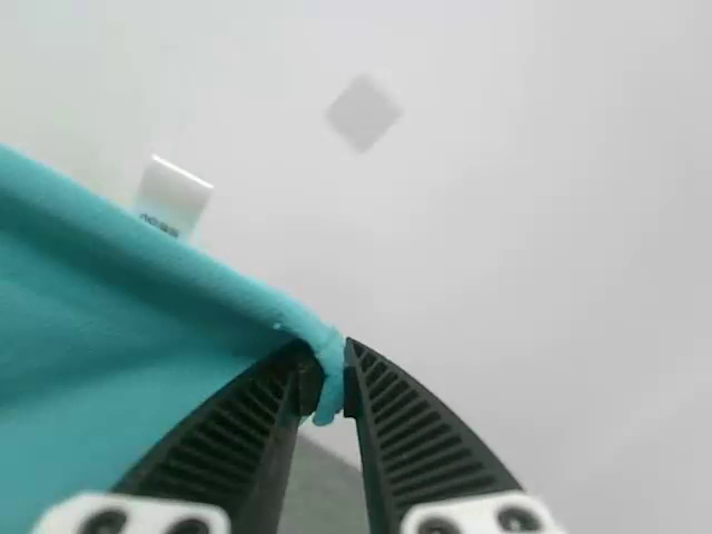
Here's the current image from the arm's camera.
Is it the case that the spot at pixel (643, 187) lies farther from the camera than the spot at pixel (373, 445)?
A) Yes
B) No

A

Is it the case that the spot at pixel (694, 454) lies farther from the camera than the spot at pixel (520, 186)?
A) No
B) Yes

B

